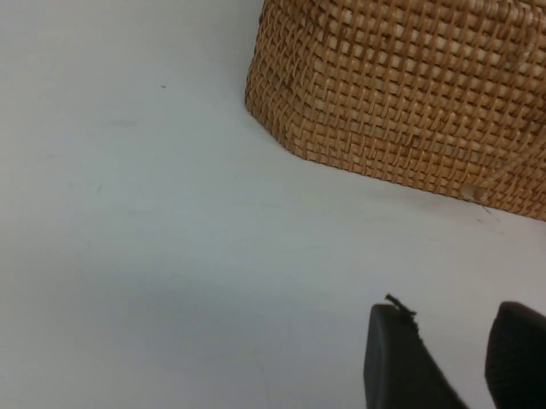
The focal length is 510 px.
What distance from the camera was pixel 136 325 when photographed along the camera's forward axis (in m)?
0.212

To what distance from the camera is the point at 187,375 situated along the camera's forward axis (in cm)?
20.3

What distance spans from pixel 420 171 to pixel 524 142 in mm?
56

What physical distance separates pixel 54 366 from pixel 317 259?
0.430ft

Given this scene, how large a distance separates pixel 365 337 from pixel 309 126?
0.125m

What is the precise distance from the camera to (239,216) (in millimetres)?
270

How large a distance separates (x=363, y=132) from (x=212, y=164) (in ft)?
0.289

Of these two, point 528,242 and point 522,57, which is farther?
point 528,242

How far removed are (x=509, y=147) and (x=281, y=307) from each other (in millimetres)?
159

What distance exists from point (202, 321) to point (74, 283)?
0.058 metres

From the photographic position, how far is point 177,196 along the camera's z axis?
270 mm

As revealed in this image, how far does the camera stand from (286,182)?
11.77 inches

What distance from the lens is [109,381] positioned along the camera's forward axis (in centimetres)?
19.4

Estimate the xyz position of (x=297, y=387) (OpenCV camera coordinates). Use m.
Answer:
(0.010, 0.075, 0.211)

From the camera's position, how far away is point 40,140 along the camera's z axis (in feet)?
0.907

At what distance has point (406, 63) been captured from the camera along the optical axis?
0.267 meters

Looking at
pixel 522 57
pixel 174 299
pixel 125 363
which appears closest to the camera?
pixel 125 363

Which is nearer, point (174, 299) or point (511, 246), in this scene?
point (174, 299)

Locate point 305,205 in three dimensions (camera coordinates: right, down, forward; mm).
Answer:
(18, 0, 289)

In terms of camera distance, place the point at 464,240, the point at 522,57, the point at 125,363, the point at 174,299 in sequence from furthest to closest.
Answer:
1. the point at 464,240
2. the point at 522,57
3. the point at 174,299
4. the point at 125,363

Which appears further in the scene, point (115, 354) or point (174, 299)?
point (174, 299)

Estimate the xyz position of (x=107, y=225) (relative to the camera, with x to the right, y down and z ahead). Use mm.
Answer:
(-80, 10, 246)

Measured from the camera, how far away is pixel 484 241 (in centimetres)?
30.3
